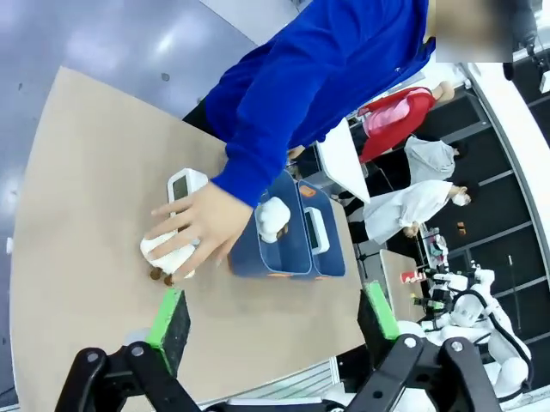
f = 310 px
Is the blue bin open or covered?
open
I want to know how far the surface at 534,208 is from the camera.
3.319 meters.
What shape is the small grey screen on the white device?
rectangular
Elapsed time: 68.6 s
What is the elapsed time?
68.6 s
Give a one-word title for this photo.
Robotics
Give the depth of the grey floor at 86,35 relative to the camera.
1.365 meters.
